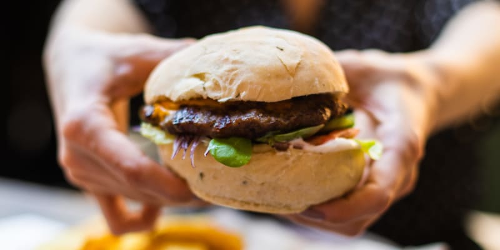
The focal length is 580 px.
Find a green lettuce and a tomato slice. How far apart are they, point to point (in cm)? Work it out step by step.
Green lettuce: at (290, 135), depth ≈ 28.4 cm
Tomato slice: at (334, 135), depth ≈ 29.8 cm
Gap across the image ≈ 2.3 cm
Depth gap = 29.8 - 28.4 = 1.4 cm
Total distance = √(gap across the image² + depth gap²) = √(2.3² + 1.4²) = 2.7 cm
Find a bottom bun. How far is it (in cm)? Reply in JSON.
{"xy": [269, 179], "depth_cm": 28.8}
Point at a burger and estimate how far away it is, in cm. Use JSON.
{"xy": [255, 120], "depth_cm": 27.9}
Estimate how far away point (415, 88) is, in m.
0.36
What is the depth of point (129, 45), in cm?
35.5
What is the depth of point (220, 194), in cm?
29.7
